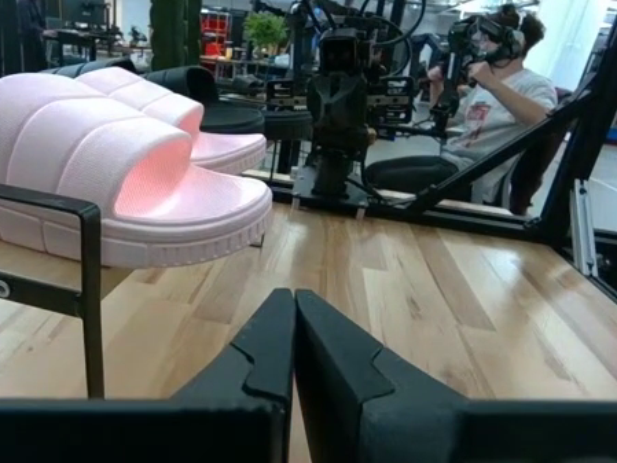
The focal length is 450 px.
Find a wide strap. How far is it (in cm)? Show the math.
Location: (166, 106)
Edges: (94, 71), (200, 121)
Apparent span = sqrt((200 - 94)^2 + (121 - 71)^2) = 117 px
Physical span ≈ 7.4 cm
Distance from the camera = focal length * physical span / apparent span = 450 * 7.4 / 117 = 28.5 cm
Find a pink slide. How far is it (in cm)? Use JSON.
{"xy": [44, 136], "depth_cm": 17.4}
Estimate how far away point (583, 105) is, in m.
0.642
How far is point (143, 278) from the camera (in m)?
0.469
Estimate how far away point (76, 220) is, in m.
0.167
